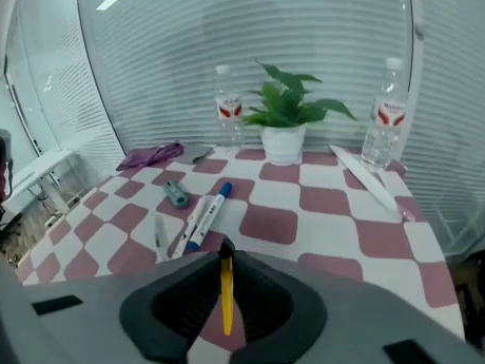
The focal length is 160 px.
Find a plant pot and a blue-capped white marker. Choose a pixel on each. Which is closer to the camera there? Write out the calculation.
Plant pot: at (284, 144), depth ≈ 31.4 cm
Blue-capped white marker: at (204, 226), depth ≈ 23.5 cm
Depths: 23.5 < 31.4
Closer: blue-capped white marker
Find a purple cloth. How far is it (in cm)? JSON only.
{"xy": [150, 155], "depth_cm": 47.9}
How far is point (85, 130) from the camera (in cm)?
76.1
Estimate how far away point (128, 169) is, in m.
0.486
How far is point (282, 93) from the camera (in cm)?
30.6
